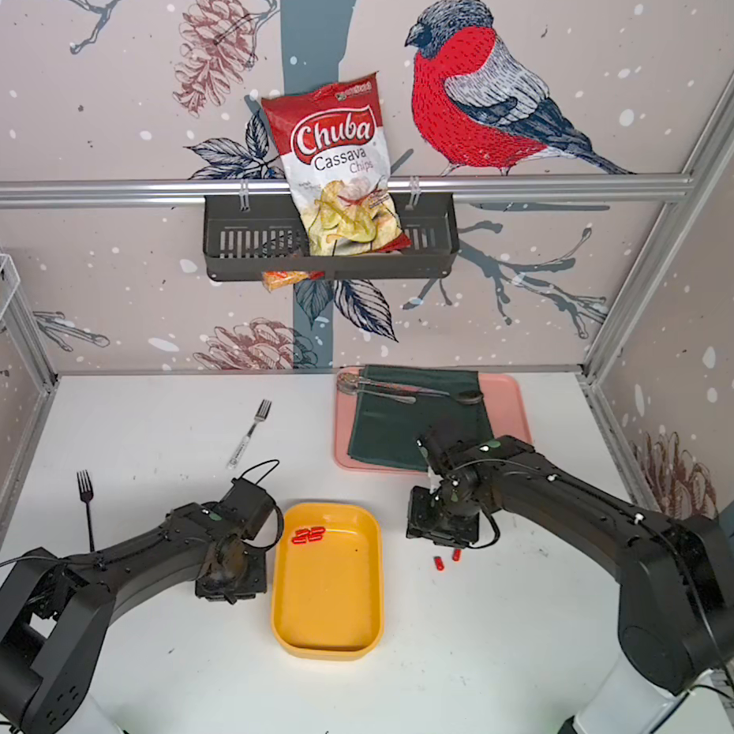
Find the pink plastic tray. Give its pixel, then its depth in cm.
(505, 397), 117.9 cm
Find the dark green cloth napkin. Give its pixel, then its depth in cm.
(401, 435), 111.9 cm
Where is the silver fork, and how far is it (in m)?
(263, 413), 1.158 m
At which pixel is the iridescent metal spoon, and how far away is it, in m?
(353, 384), 1.205 m
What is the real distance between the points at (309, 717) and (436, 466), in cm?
40.2
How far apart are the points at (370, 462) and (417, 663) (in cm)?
35.7
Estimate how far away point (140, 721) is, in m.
0.80
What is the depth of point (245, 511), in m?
0.73
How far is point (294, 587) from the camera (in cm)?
91.7
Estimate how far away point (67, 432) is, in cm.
114.8
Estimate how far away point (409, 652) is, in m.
0.86
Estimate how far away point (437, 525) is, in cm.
80.1
